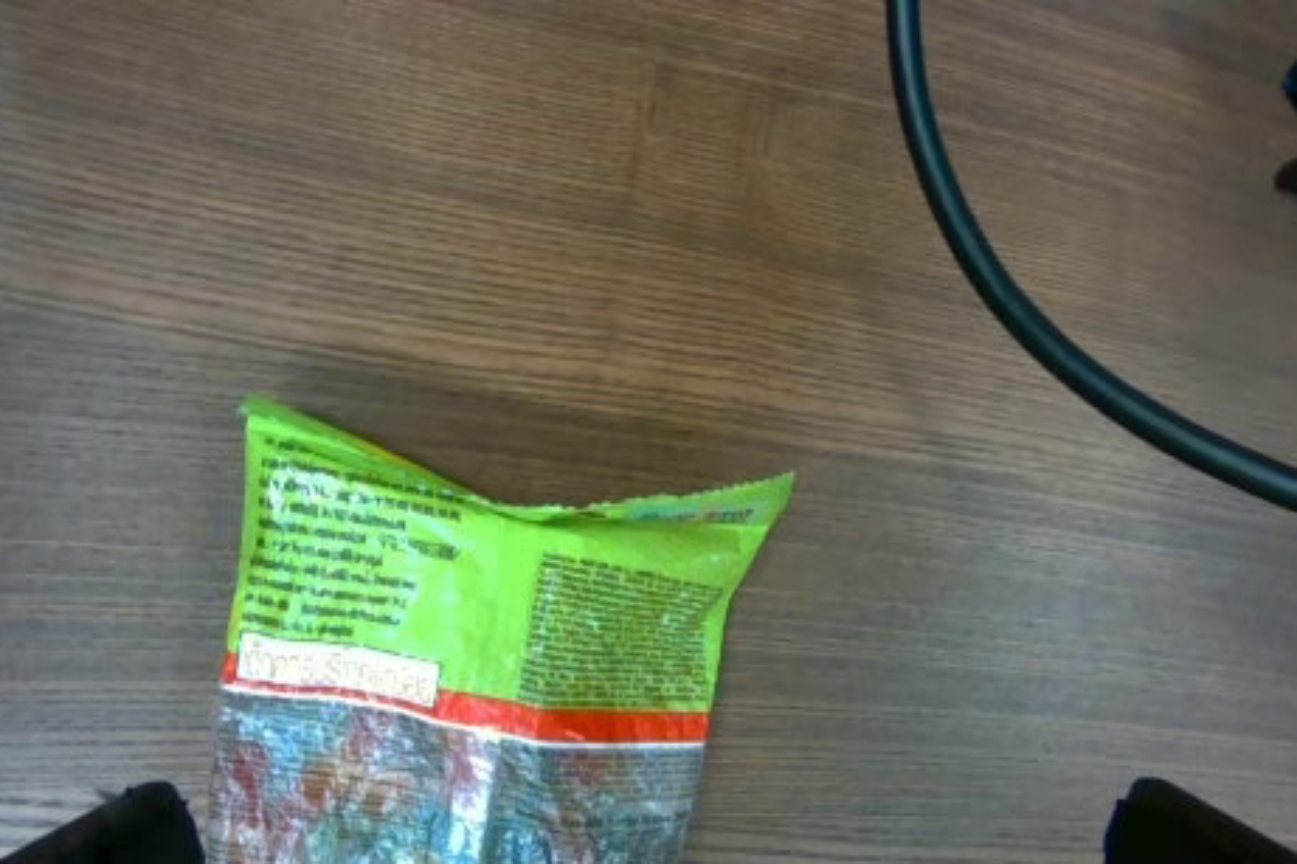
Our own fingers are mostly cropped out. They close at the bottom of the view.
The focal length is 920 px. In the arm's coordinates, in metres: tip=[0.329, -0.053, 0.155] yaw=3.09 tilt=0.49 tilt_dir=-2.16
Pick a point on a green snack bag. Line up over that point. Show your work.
Green snack bag: pixel (471, 665)
Spot straight below the gripper: (507, 623)
Offset right in the image ≈ -0.008 m
Offset up in the image ≈ -0.010 m
Image right, in the arm's axes = (cos(yaw), sin(yaw)) = (cos(3.09), sin(3.09)) = (-0.999, 0.052)
Image up, in the arm's axes = (-sin(yaw), cos(yaw)) = (-0.052, -0.999)
Move = offset right × image right + offset up × image up = -0.008 × (-0.999, 0.052) + (-0.010) × (-0.052, -0.999) = (0.009, 0.010) m
Goal = tip + move = (0.329, -0.053) + (0.009, 0.010) = (0.338, -0.043) m
Length of the move = √(0.009² + 0.010²) = 0.013 m
Lined up before moving (within 0.02 m)? 0.013 < 0.02, so yes
